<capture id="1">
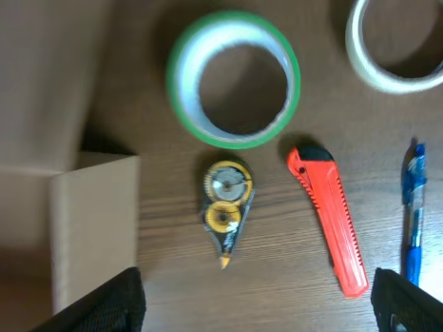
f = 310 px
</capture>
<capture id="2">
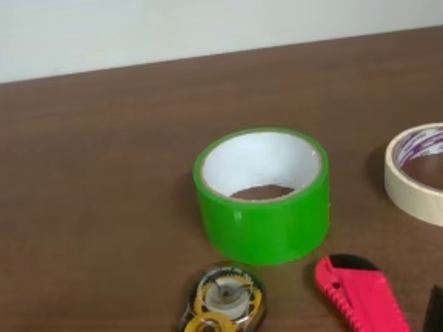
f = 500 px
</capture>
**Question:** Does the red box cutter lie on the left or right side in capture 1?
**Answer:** right

